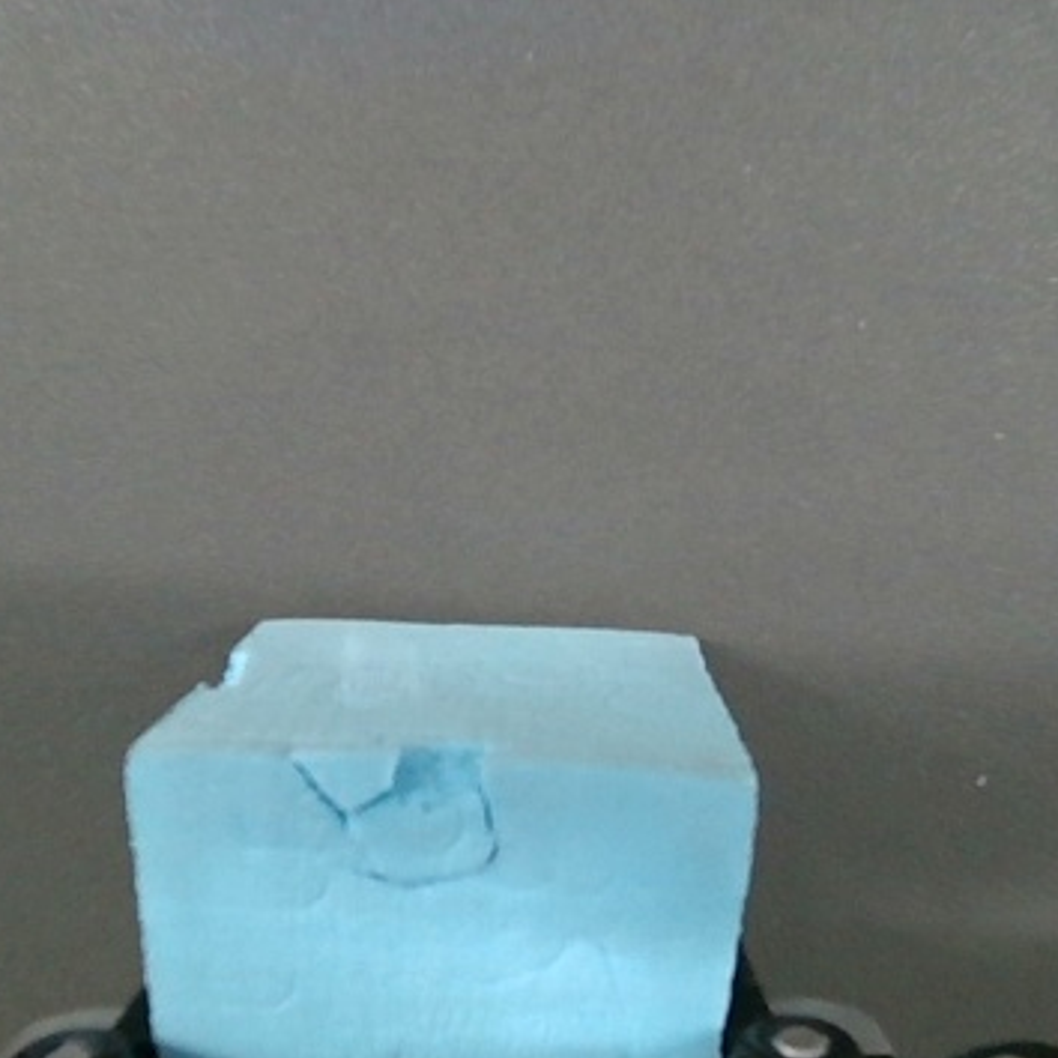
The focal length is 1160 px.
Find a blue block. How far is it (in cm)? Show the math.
Location: (443, 856)
Edge pixels: (144, 939), (736, 939)
Size in the image = 736 − 144 = 592 px
Real size ≈ 5.9 cm
Distance = focal length × real size ÷ size in the image = 1160 × 5.9 ÷ 592 = 11.6 cm
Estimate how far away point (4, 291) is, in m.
0.17
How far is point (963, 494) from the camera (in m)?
0.17
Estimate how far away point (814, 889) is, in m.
0.18
